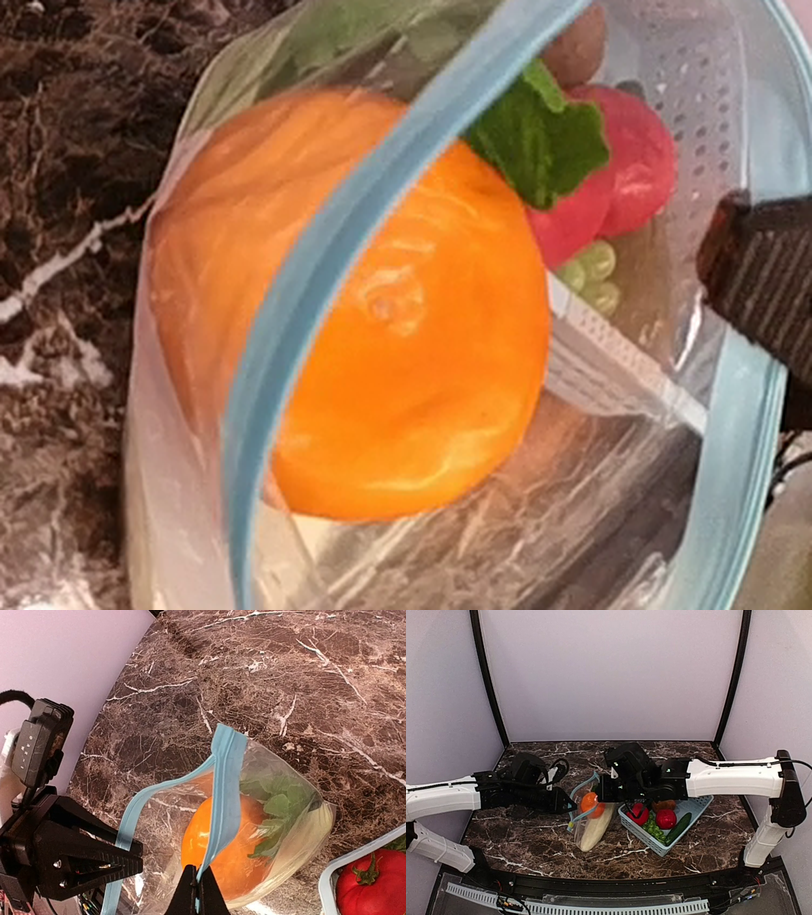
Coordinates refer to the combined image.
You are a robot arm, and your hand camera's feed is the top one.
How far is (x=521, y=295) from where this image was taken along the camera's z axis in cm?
12.9

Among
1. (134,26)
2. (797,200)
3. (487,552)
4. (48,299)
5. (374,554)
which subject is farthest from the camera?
(487,552)

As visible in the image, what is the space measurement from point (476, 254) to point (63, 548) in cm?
16.7

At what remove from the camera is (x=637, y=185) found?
329mm

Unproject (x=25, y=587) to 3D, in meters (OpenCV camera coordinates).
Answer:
(-0.114, 0.090, 0.197)

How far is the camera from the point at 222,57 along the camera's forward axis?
259mm

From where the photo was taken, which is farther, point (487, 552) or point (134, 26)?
point (487, 552)

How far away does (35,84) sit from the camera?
21.1 cm

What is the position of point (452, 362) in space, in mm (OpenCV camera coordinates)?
(8, 10, 124)

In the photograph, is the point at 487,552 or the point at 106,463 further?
the point at 487,552

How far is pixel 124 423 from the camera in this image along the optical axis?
0.225m

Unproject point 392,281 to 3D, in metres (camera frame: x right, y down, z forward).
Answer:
(-0.002, -0.004, 0.119)

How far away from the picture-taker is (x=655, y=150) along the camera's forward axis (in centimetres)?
33.1

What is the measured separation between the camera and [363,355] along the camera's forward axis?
0.120 meters

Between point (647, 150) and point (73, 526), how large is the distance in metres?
0.283

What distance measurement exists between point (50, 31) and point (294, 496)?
182 millimetres

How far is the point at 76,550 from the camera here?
21.0 cm

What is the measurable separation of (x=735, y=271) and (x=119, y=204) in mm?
194

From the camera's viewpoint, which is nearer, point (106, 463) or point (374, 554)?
point (106, 463)

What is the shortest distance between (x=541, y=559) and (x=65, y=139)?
294 millimetres

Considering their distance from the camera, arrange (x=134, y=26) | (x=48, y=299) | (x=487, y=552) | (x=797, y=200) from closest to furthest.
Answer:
(x=797, y=200)
(x=48, y=299)
(x=134, y=26)
(x=487, y=552)

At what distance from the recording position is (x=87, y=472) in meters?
0.215

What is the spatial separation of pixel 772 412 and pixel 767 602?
23.96 inches
